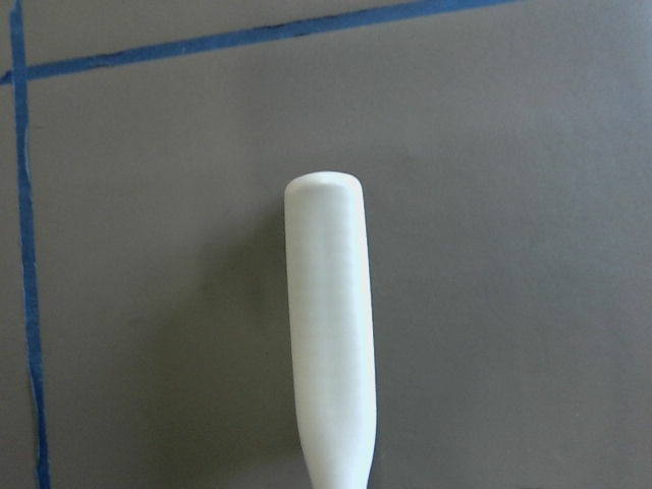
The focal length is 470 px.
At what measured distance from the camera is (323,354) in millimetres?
227

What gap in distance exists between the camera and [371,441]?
0.763 feet

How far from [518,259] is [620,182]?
73 mm

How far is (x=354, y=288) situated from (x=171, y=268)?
13.0 cm

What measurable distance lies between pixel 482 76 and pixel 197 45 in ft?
0.59

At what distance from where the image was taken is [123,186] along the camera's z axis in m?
0.30

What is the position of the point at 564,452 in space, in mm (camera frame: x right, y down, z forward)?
(135, 119, 267)

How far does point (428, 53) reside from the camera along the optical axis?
28.6 cm

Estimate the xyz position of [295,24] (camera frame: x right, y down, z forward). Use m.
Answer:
(-0.020, -0.137, 0.296)

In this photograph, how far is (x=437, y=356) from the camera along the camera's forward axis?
0.28 metres

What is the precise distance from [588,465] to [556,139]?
0.19 meters

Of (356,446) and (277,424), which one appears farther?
(277,424)

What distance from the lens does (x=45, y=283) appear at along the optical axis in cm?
30.6

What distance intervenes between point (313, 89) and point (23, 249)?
21.5 centimetres

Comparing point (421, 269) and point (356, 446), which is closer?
point (356, 446)

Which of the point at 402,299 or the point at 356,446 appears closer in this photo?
the point at 356,446

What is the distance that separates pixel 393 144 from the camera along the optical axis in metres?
0.29

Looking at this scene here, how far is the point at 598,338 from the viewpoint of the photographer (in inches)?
10.57

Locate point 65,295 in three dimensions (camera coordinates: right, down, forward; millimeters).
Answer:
(-169, 34, 304)

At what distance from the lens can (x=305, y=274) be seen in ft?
0.76

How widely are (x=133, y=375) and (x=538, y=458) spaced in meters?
0.25
